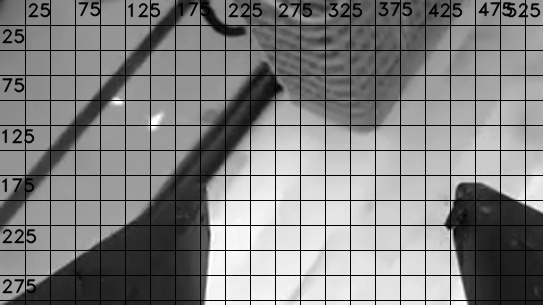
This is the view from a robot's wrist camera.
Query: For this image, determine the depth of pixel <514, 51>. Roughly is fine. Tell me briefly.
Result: Somewhere near 0.5 meters.
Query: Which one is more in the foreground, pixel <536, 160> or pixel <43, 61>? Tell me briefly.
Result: The nearer one is pixel <536, 160>.
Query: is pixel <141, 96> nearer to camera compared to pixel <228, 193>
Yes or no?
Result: No.
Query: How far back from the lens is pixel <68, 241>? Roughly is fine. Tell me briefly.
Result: Close to 1.6 meters.
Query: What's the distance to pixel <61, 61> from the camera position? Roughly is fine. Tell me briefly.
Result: About 2.0 meters.
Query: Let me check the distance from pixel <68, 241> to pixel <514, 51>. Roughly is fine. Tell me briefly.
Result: About 1.4 meters, straight-line.
